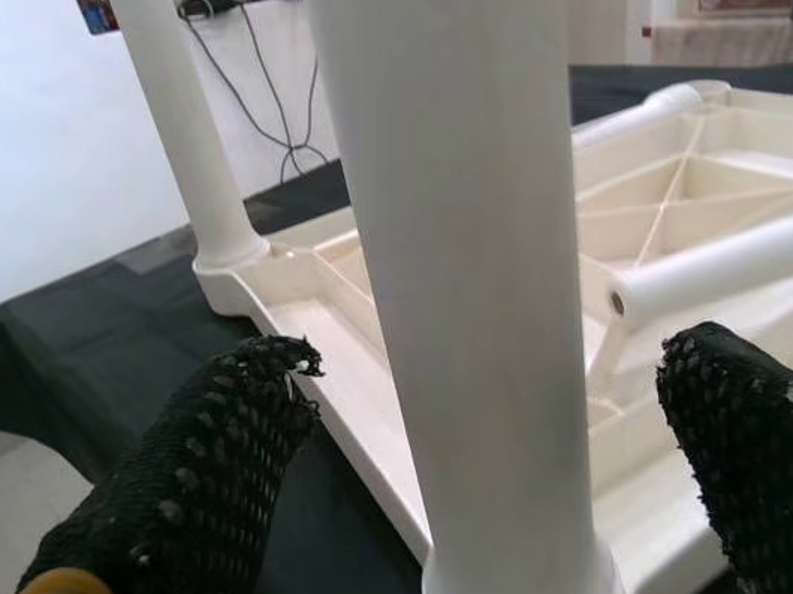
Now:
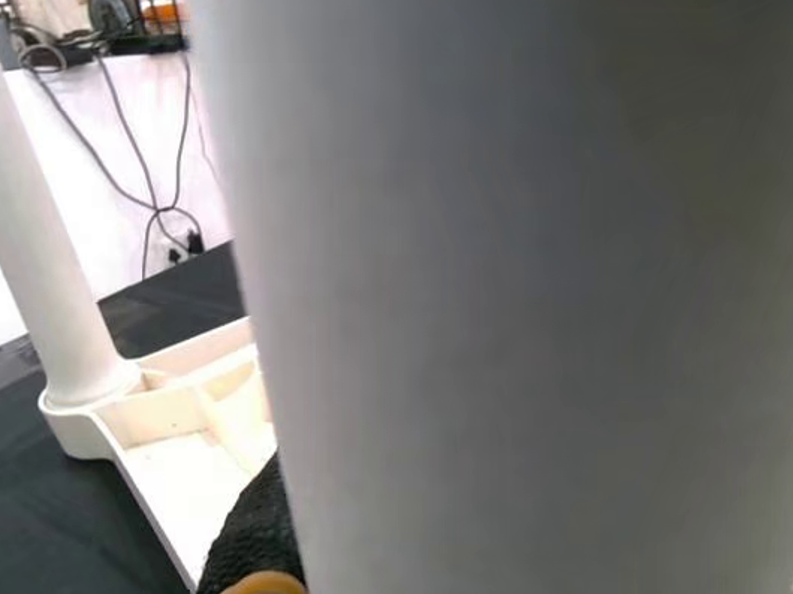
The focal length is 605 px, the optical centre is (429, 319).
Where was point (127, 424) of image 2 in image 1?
[261, 284]
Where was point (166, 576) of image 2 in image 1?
hidden
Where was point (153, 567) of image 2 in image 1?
hidden
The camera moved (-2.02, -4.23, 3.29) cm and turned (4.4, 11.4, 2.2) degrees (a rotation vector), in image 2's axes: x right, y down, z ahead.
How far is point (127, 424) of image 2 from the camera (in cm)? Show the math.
In image 1: (261, 284)
Lens distortion: small
Without the rotation = (261, 284) rotated by (-4.4, -11.4, -2.2) degrees = (122, 339)
Shift in y = 339 - 424 = -85 px
Pixels from centre = 339 - 319 = 20 px
Depth = (focal length * move down - pixels from centre * move ahead) / shift = (605 * (-4.23) - 20 * 3.29) / (-85) = (-2559.15 - 65.8) / (-85) = -2624.95 / (-85) = 30.9 cm
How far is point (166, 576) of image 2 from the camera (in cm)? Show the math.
In image 1: hidden, so can't triangulate
Estimated depth: about 25.1 cm
